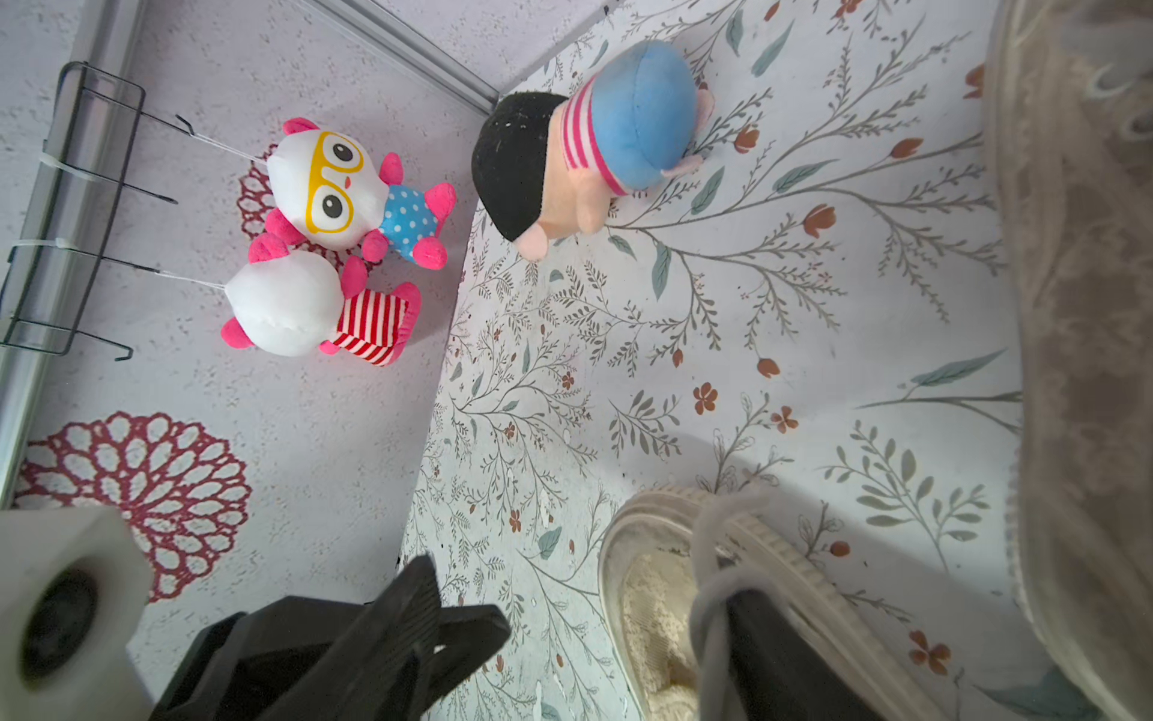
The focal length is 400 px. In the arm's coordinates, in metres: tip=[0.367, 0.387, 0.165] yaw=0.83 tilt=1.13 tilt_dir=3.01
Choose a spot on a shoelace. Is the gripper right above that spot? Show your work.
Shoelace: pixel (710, 600)
Going straight down, the gripper lands at: (821, 555)
Gap right in the image ≈ 0.020 m (measured in the arm's xy plane; from this camera angle, the point appears left of the landing spot)
Gap up in the image ≈ -0.003 m
Image right, in the arm's axes = (cos(yaw), sin(yaw)) = (cos(0.83), sin(0.83)) = (0.675, 0.738)
Image up, in the arm's axes = (-sin(yaw), cos(yaw)) = (-0.738, 0.675)
Move = gap right · image right + gap up · image up = 0.020 · (0.675, 0.738) + (-0.003) · (-0.738, 0.675) = (0.016, 0.013) m
Goal = tip + move = (0.367, 0.387) + (0.016, 0.013) = (0.383, 0.400) m
Length of the move = √(0.016² + 0.013²) = 0.021 m
Lined up (within 0.02 m)? 0.021 ≥ 0.02, so no
